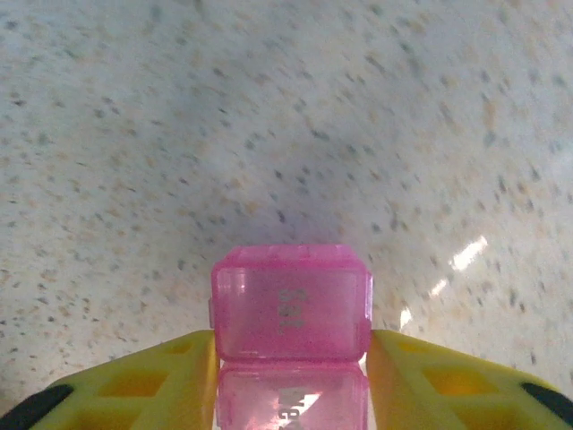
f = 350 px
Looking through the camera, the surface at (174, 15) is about 10 centimeters away.
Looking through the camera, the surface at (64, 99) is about 11 centimeters away.
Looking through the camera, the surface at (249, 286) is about 8 centimeters away.
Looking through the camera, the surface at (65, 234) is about 11 centimeters away.
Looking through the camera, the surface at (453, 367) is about 7 centimeters away.
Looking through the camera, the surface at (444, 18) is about 10 centimeters away.
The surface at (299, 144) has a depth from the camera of 11 centimeters.
